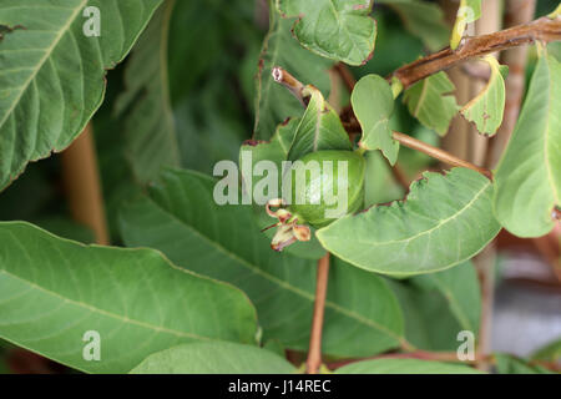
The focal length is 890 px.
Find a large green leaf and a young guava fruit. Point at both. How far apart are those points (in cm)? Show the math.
Large green leaf: pixel (263, 268), depth ≈ 33.0 cm
Young guava fruit: pixel (318, 195), depth ≈ 25.5 cm
Difference across the image ≈ 3.2 cm
Depth difference = 33.0 - 25.5 = 7.5 cm
Distance = √(difference across the image² + depth difference²) = √(3.2² + 7.5²) = 8.2 cm
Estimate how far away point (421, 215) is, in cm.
25.7
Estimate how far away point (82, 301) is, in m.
0.292
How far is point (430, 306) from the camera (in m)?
0.443
